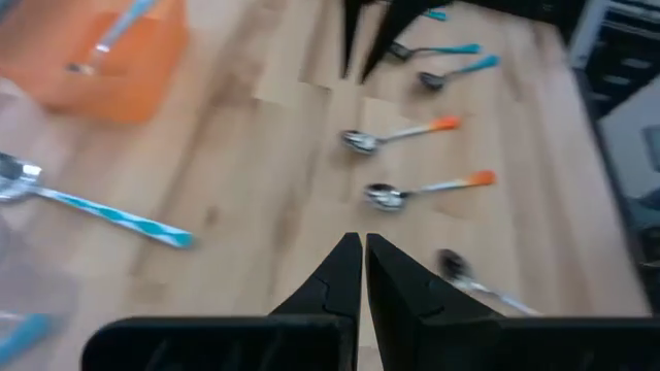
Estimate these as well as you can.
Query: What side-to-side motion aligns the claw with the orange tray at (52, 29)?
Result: left: 310 mm
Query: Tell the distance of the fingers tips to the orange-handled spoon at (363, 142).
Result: 264 mm
